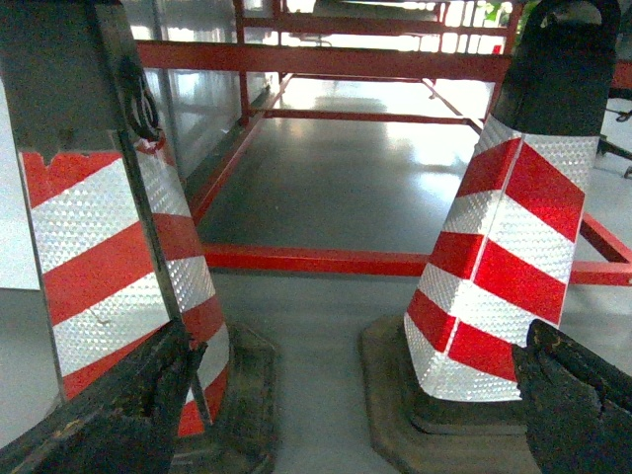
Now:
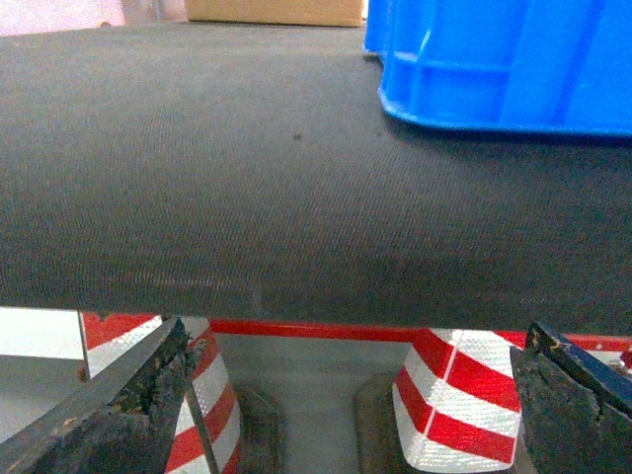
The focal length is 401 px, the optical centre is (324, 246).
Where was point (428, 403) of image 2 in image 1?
[450, 314]
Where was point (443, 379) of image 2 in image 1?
[470, 279]
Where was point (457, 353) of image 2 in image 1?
[488, 242]
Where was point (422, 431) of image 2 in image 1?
[442, 349]
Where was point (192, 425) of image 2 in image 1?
[166, 319]
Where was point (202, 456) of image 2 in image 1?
hidden
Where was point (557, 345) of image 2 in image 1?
on the gripper
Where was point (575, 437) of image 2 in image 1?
on the gripper
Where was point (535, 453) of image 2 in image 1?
on the gripper
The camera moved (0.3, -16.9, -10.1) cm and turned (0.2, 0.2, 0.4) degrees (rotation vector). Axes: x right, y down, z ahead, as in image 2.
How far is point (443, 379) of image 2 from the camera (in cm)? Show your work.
Match in image 1: (470, 279)
Lens distortion: small
Without the rotation = (470, 279) rotated by (-0.2, -0.2, -0.4) degrees = (469, 279)
Parallax in y = 279 − 379 = -100 px
Pixels from centre = 279 − 246 = 33 px
Depth = (focal length × move down − pixels from centre × move ahead) ÷ parallax = (401 × (-16.9) − 33 × (-10.1)) ÷ (-100) = (-6776.9 − (-333.3)) ÷ (-100) = -6443.6 ÷ (-100) = 64.4 cm
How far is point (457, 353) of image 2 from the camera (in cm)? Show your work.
Match in image 1: (488, 242)
Lens distortion: small
Without the rotation = (488, 242) rotated by (-0.2, -0.2, -0.4) degrees = (486, 242)
Parallax in y = 242 − 353 = -111 px
Pixels from centre = 242 − 246 = -4 px
Depth = (focal length × move down − pixels from centre × move ahead) ÷ parallax = (401 × (-16.9) − (-4) × (-10.1)) ÷ (-111) = (-6776.9 − 40.4) ÷ (-111) = -6817.3 ÷ (-111) = 61.4 cm
